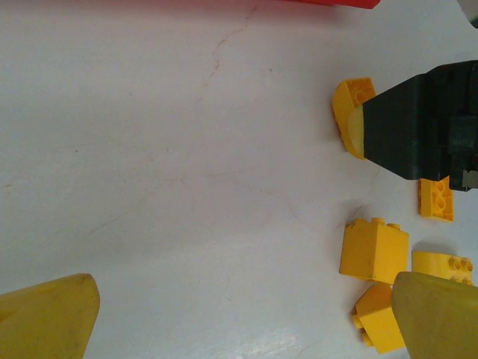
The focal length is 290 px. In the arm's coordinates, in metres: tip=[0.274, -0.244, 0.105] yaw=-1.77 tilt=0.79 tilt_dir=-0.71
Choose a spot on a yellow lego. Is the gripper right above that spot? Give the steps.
Yellow lego: at (376, 246)
Spot straight below the gripper: (177, 270)
Error right in the picture ≈ 0.127 m
Error up in the picture ≈ 0.012 m
Picture right, in the arm's axes = (cos(yaw), sin(yaw)) = (cos(-1.77), sin(-1.77)) = (-0.198, -0.980)
Picture up, in the arm's axes = (-sin(yaw), cos(yaw)) = (0.980, -0.198)
Move = error right × picture right + error up × picture up = 0.127 × (-0.198, -0.980) + 0.012 × (0.980, -0.198) = (-0.013, -0.127) m
Target = tip + move = (0.274, -0.244) + (-0.013, -0.127) = (0.261, -0.371) m
Distance to move = √((-0.013)² + (-0.127)²) = 0.128 m
Lined up (within 0.02 m)? 0.128 ≥ 0.02, so no
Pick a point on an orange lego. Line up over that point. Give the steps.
Orange lego: at (435, 206)
Spot straight below the gripper: (177, 270)
Error right in the picture ≈ 0.228 m
Error up in the picture ≈ 0.046 m
Picture right, in the arm's axes = (cos(yaw), sin(yaw)) = (cos(-1.77), sin(-1.77)) = (-0.198, -0.980)
Picture up, in the arm's axes = (-sin(yaw), cos(yaw)) = (0.980, -0.198)
Move = error right × picture right + error up × picture up = 0.228 × (-0.198, -0.980) + 0.046 × (0.980, -0.198) = (0.000, -0.233) m
Target = tip + move = (0.274, -0.244) + (0.000, -0.233) = (0.274, -0.477) m
Distance to move = √(0.000² + (-0.233)²) = 0.233 m
Lined up before moving (within 0.02 m)? 0.233 ≥ 0.02, so no
